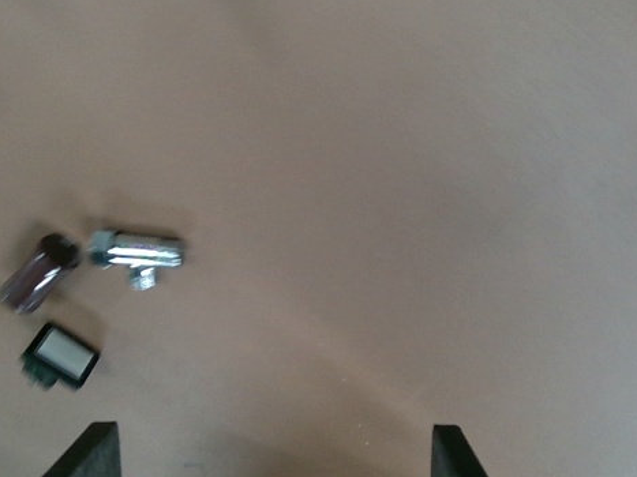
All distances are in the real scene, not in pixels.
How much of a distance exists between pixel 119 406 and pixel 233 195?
0.25 metres

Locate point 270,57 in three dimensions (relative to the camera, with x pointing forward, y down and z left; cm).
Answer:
(28.3, -9.6, 2.5)

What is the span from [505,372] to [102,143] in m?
0.33

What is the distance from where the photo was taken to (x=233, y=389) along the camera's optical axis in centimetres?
43.6

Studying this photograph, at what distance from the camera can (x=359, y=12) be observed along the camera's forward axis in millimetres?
268

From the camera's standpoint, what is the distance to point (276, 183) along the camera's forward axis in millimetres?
325

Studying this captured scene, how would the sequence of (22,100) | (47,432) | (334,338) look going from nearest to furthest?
1. (22,100)
2. (334,338)
3. (47,432)

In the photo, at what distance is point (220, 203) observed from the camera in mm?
336

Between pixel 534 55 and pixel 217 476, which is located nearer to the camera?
pixel 534 55

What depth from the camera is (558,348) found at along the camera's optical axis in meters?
0.38

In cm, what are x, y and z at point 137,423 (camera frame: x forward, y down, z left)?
(47.3, 16.9, 16.6)

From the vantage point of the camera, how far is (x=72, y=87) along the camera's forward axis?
30.0 centimetres

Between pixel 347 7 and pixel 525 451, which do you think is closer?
pixel 347 7

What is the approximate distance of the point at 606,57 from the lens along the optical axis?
272mm

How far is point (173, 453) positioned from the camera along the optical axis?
495mm

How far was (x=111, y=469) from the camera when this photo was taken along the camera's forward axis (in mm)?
144

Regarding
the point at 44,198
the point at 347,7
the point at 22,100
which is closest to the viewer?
the point at 347,7

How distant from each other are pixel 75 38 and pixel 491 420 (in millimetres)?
406

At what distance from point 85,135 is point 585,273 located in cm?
32.7

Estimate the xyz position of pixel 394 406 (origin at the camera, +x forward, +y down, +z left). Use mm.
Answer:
(433, 139, -63)

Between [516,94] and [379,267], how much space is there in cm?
13.5

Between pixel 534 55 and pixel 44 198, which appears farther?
pixel 44 198

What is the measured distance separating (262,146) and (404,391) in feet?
0.76
